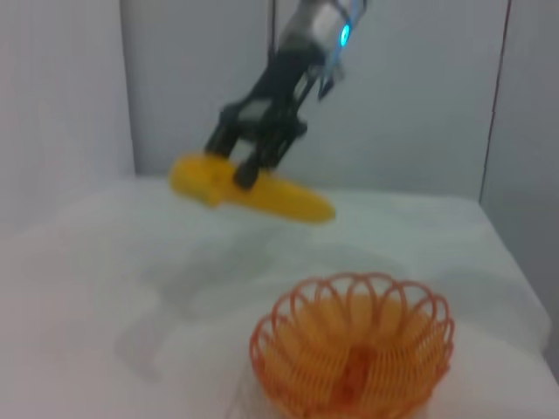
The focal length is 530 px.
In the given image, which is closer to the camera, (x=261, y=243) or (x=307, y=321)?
(x=307, y=321)

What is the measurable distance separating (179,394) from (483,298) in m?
0.299

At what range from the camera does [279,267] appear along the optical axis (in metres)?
0.565

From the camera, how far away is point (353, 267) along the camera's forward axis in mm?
567

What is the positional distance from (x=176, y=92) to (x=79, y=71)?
0.172 m

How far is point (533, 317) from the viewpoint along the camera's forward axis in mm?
471

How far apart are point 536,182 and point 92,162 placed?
727 millimetres

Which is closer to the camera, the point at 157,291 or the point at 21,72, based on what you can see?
the point at 157,291

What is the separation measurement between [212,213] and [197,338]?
1.055ft

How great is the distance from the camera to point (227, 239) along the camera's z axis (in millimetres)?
642

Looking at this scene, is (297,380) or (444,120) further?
(444,120)

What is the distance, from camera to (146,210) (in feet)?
2.445

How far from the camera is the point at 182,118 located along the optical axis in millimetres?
901

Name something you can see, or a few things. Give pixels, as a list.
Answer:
- banana [254,193]

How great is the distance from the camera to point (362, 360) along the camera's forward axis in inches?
15.10

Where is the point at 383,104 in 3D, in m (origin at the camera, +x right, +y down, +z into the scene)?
(0.185, -0.182, 0.897)

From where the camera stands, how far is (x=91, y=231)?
663mm

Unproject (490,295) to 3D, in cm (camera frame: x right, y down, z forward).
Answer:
(20.6, 7.9, 50.9)
